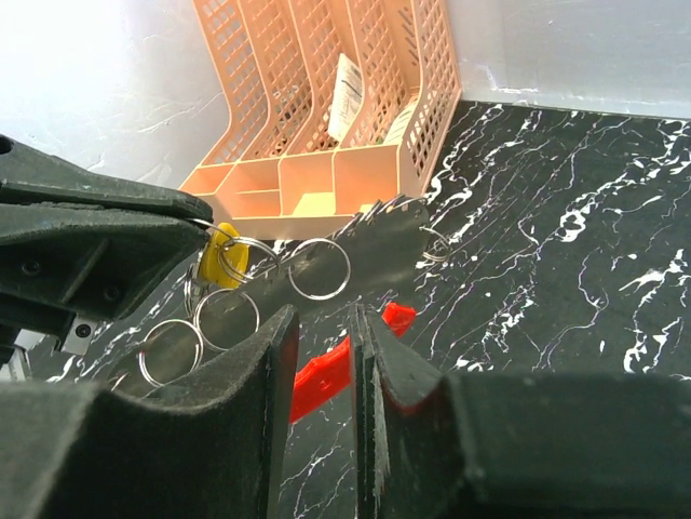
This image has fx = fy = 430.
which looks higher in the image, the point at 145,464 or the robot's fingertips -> the robot's fingertips
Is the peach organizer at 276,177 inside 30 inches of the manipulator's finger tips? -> yes
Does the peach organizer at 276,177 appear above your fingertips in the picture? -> yes
